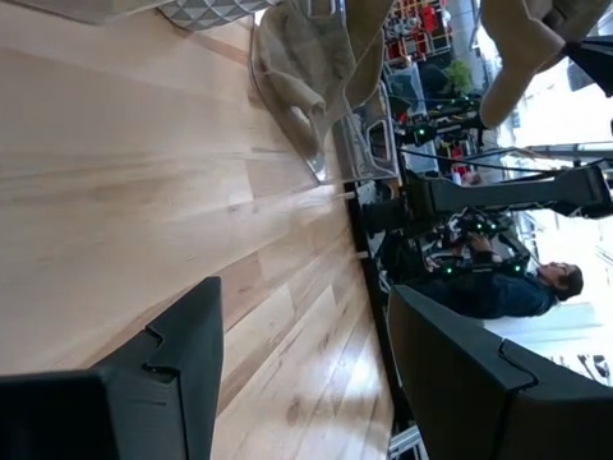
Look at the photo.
Of the spot at 299,169 and the spot at 538,206, the camera is closer to the spot at 299,169.
Judging by eye, the spot at 60,152 is 8 inches from the camera.
The camera sees the spot at 5,266 at a depth of 6 inches.
Straight-line distance, the spot at 521,383 to the spot at 538,206: 29 inches.
Out of the spot at 337,162 and the spot at 373,59, the one further from the camera is the spot at 337,162.
